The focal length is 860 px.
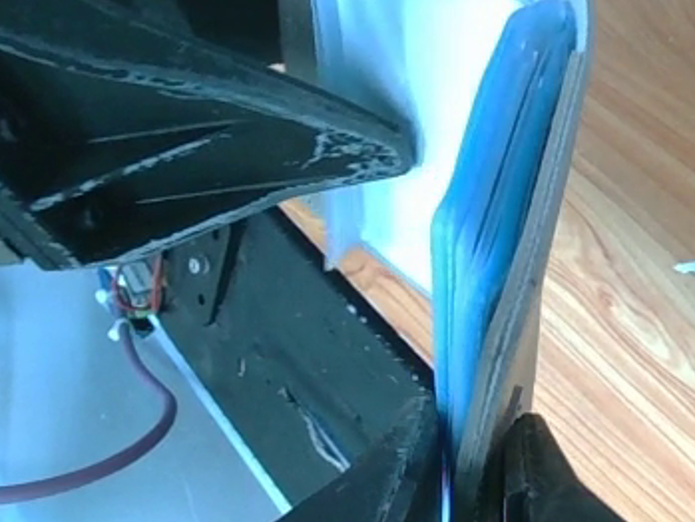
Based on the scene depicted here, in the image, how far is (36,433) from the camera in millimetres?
736

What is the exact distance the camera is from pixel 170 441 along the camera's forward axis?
53.1 cm

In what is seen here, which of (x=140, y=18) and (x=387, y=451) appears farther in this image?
(x=140, y=18)

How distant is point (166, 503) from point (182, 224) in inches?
15.09

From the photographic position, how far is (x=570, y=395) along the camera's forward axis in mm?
276

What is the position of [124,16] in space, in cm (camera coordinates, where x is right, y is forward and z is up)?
(-4.0, 17.2, 4.5)

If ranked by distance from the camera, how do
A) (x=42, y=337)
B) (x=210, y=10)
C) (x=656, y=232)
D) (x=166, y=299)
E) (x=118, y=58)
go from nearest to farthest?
(x=118, y=58) < (x=210, y=10) < (x=656, y=232) < (x=166, y=299) < (x=42, y=337)

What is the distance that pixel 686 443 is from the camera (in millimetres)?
241

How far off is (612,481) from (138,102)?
0.182m

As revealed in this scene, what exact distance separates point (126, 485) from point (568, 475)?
0.541m

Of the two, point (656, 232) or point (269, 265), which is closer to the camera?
point (656, 232)

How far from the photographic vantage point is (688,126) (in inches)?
9.06

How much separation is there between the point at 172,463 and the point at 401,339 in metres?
0.239

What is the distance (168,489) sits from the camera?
0.544 metres

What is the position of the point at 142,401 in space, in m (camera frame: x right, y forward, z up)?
(-0.123, 0.556, -0.088)

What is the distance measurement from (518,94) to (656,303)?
14.3cm

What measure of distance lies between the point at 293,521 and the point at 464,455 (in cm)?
3.1

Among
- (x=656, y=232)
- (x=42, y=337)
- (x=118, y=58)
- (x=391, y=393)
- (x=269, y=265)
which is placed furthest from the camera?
(x=42, y=337)

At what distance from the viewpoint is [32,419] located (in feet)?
2.440

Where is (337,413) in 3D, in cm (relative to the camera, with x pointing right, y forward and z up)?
(-0.3, 38.6, -6.8)

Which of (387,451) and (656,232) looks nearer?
(387,451)

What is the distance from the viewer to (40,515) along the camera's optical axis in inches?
30.03

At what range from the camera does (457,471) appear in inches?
4.59
